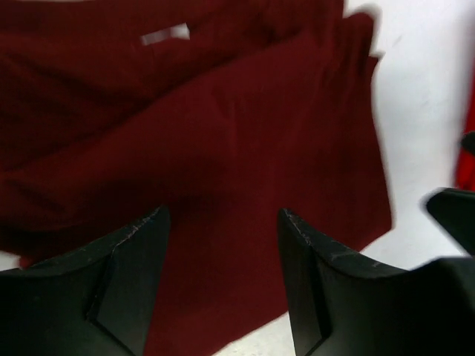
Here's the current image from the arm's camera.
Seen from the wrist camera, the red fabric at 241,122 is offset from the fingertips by 11mm to the right.
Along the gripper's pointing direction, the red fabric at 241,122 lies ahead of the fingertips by 63mm.
